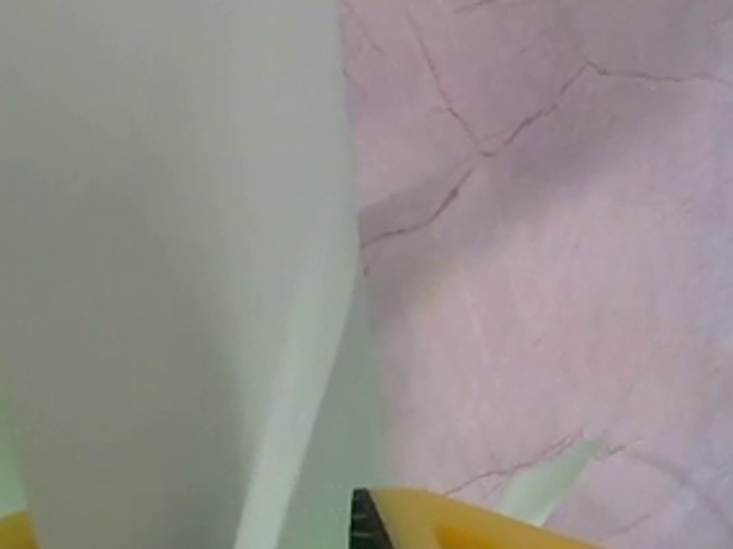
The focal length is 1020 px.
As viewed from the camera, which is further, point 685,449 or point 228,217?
point 685,449

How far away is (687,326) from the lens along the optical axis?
10.84 inches

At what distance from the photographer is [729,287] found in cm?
29.1

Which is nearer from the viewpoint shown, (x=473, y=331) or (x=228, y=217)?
(x=228, y=217)

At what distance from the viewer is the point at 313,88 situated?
0.137 m

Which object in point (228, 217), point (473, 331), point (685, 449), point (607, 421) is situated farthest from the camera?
point (685, 449)

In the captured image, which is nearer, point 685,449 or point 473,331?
point 473,331

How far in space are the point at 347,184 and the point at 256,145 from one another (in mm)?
21

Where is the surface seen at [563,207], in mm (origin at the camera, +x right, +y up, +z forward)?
(38, 14, 204)

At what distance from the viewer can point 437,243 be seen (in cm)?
17.2

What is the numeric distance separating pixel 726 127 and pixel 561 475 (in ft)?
0.313

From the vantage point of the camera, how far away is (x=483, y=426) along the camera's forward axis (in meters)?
0.203

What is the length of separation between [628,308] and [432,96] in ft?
0.334

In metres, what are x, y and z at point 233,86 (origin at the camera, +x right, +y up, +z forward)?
(-0.017, 0.024, 0.125)

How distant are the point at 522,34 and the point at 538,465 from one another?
0.096 meters

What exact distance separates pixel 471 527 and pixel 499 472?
132 millimetres

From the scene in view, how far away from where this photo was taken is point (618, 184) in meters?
0.220

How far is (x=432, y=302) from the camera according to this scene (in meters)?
0.176

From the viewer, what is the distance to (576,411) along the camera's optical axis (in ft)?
0.770

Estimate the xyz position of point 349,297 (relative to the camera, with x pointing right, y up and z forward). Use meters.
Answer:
(-0.003, -0.003, 0.156)

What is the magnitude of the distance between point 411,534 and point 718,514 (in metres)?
0.282

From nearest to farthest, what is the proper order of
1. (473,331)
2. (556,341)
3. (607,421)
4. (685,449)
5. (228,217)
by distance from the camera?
(228,217), (473,331), (556,341), (607,421), (685,449)

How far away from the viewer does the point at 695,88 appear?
23.9 centimetres
